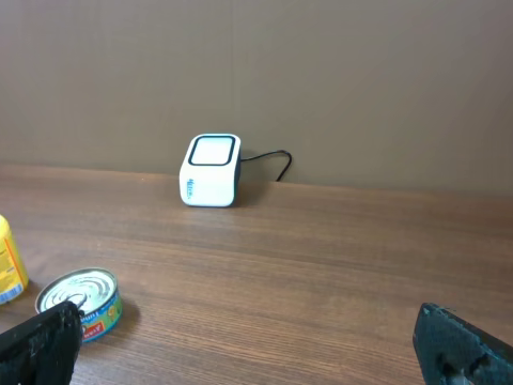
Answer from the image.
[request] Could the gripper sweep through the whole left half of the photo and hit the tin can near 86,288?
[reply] Yes
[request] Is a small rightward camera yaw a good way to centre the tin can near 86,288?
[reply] No
